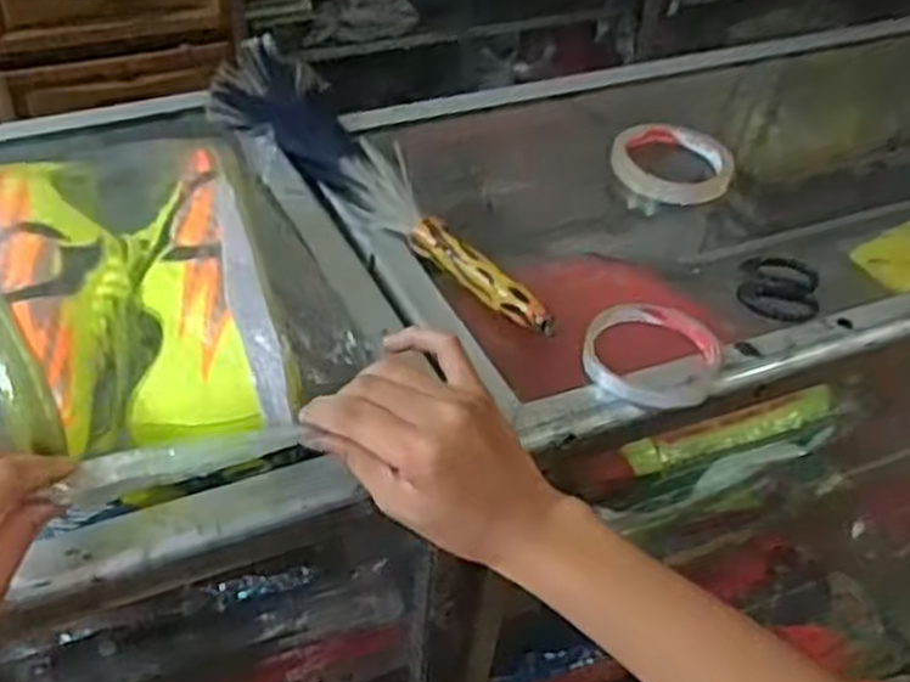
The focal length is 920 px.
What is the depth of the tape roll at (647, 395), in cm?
57.1
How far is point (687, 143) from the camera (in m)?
0.718
